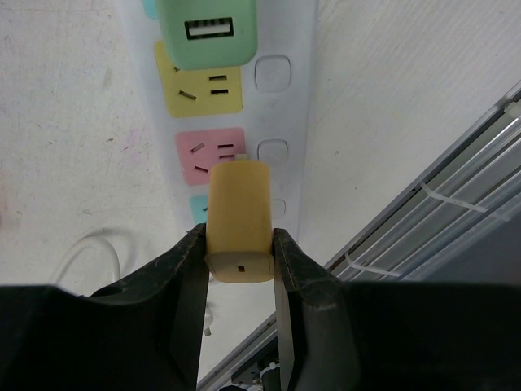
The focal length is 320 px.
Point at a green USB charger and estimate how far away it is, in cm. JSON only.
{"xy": [207, 32], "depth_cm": 8.6}
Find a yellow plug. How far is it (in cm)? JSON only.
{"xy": [239, 234], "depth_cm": 12.5}
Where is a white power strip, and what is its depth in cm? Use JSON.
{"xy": [275, 79], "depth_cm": 14.1}
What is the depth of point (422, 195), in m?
0.249
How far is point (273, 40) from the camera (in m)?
0.130
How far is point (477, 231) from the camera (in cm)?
28.4
